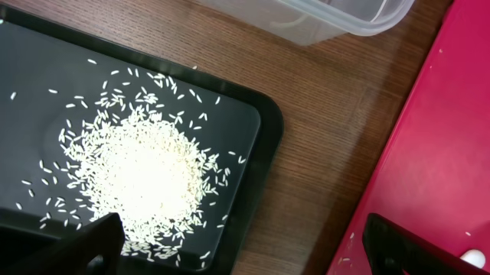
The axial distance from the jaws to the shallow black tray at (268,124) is 126 mm.
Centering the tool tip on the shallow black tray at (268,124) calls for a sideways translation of 20 mm right.
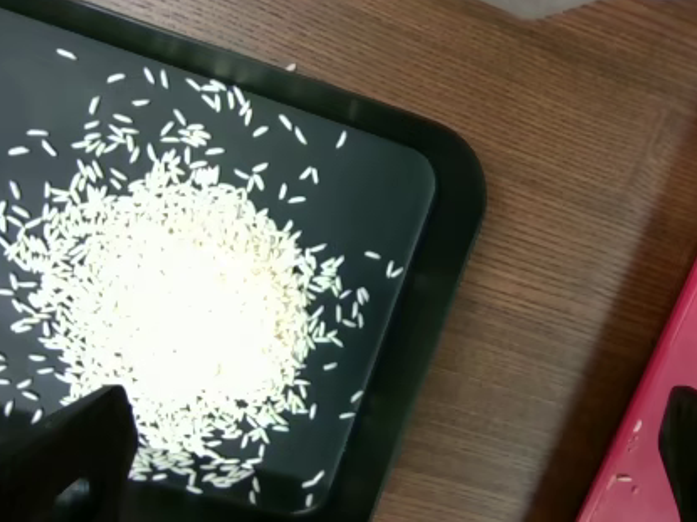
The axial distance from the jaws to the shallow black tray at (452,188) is 127 mm.
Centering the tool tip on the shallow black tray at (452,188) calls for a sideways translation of 20 mm right.
